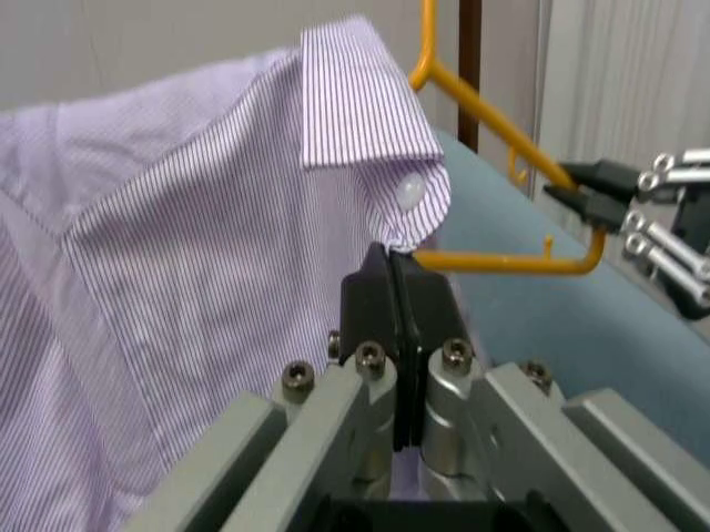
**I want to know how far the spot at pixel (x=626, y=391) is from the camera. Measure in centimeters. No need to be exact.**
49 cm

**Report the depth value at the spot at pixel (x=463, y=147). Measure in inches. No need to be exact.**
31 in

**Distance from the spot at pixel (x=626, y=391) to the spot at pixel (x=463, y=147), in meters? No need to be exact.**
0.45 m

